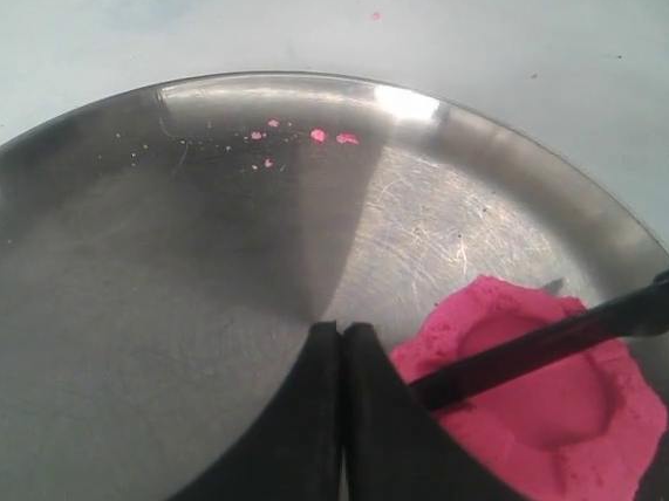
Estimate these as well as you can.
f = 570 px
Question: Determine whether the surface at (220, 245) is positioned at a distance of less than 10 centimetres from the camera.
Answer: No.

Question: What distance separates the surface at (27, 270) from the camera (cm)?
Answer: 18.8 centimetres.

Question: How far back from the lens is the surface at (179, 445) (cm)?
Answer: 15.7 centimetres.

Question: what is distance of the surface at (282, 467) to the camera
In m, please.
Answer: 0.071 metres.

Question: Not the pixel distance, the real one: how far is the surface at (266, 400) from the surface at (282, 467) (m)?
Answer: 0.100 metres.

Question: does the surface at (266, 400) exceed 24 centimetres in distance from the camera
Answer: No.

